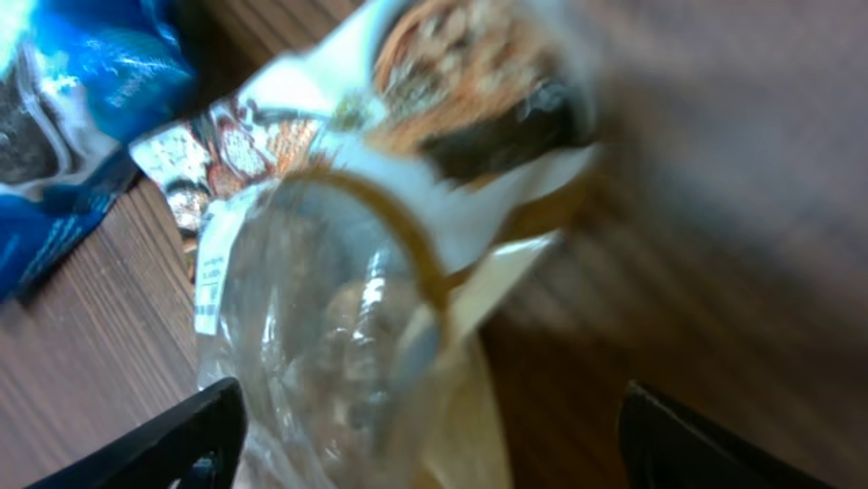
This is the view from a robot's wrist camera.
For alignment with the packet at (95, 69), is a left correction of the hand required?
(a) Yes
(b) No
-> a
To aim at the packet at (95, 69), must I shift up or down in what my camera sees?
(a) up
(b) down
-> a
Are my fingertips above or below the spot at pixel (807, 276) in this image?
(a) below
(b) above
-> a
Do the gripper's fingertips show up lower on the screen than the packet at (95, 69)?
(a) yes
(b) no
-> a
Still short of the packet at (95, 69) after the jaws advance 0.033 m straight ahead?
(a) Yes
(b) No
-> a
